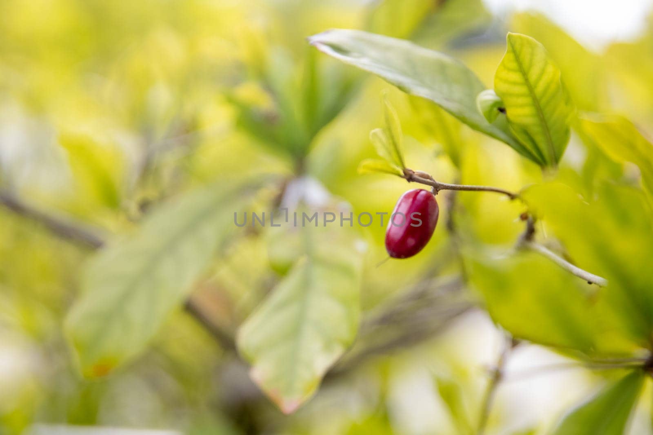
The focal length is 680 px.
how far away is the green leaf at (415, 73) from the red oval fruit at (411, 224)
Use centimeters. A rough figure will do.
It comes to 5 centimetres.

Length of the straight line joining the berry stem at (452, 187) and pixel (407, 20) (centimeters)? A rough figure will do.
Around 15 centimetres, point to point.

40 centimetres: is the red oval fruit at (411, 224) farther than that from the camera? Write 1 for yes and 0 for no.
0

delta depth pixel (407, 20) vs pixel (263, 345) (centimeters)? A rough figure will do.
Around 6 centimetres, I think.

Say which is nearer to the lens: pixel (283, 246) or the green leaf at (415, 73).
The green leaf at (415, 73) is closest.

